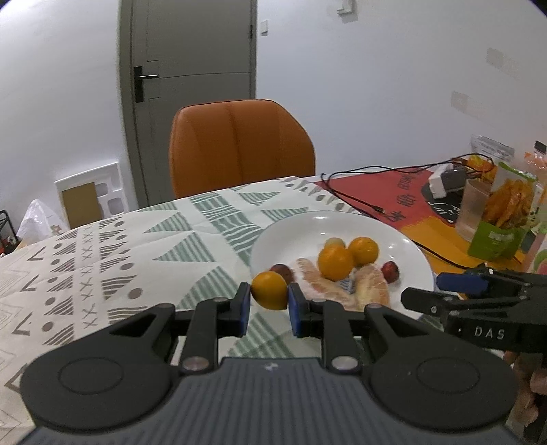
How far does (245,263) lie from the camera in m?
0.31

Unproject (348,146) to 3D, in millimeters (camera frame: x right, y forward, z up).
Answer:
(341, 1055, 364)

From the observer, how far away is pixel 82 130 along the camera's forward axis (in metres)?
1.13

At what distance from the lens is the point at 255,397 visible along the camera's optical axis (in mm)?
48

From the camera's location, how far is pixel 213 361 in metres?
0.06

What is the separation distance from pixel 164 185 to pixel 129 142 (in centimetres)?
38.6

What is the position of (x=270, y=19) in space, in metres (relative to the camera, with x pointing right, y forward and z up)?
(-0.008, 1.186, 1.299)

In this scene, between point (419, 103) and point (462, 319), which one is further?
point (419, 103)

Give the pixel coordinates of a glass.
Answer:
(475,209)

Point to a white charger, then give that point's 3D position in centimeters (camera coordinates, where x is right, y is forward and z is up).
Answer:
(441,181), at (40.0, 49.4, 11.0)

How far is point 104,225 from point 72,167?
129.6 cm

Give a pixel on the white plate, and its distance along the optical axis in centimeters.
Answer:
[308,226], 33.8 centimeters

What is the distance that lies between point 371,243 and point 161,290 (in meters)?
0.25

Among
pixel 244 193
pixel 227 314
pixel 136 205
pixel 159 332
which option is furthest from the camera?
pixel 136 205

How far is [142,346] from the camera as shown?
0.06 metres

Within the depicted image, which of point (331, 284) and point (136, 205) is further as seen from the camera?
point (136, 205)

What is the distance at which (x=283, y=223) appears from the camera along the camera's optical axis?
327 mm

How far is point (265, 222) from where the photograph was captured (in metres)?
0.39

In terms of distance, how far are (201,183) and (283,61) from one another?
1.05 m

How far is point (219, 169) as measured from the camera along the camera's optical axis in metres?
0.72
